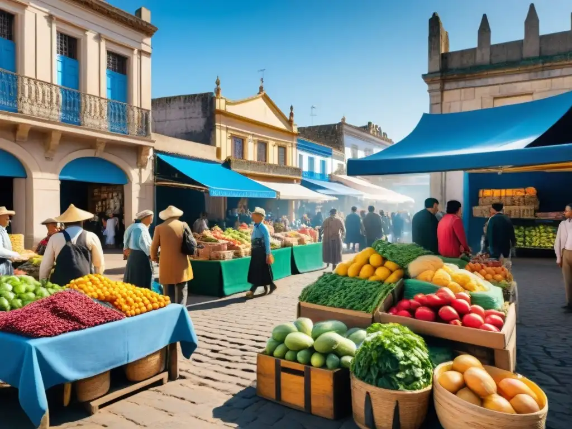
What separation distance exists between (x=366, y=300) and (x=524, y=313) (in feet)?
13.2

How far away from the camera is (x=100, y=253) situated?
5.24m

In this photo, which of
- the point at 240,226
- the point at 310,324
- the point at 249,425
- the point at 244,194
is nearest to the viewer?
the point at 249,425

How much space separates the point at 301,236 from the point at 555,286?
6.26m

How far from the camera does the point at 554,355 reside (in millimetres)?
4688

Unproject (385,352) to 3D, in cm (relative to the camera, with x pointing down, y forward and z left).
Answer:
(103, 298, -74)

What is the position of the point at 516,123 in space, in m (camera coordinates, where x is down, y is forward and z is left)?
(-1.45, 6.40, -3.68)

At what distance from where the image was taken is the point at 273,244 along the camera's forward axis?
396 inches

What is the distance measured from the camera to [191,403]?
3609 mm

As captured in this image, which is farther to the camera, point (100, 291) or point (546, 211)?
point (546, 211)

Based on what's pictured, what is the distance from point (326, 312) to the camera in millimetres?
4391

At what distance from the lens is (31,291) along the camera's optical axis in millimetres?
4008

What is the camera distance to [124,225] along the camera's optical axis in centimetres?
1493

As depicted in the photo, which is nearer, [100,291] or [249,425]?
[249,425]

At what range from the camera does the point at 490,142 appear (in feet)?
18.5

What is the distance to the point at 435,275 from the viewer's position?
14.2ft

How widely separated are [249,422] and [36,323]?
186 cm

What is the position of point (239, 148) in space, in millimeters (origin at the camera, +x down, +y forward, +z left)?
(-3539, 21672, 2485)

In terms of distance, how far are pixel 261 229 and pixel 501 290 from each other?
447cm

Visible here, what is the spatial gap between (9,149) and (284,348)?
10996 mm

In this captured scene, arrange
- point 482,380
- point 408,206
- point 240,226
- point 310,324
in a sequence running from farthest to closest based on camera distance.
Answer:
point 408,206 → point 240,226 → point 310,324 → point 482,380

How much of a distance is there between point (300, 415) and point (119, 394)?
1.62 meters

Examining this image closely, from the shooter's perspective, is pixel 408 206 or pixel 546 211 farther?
pixel 408 206
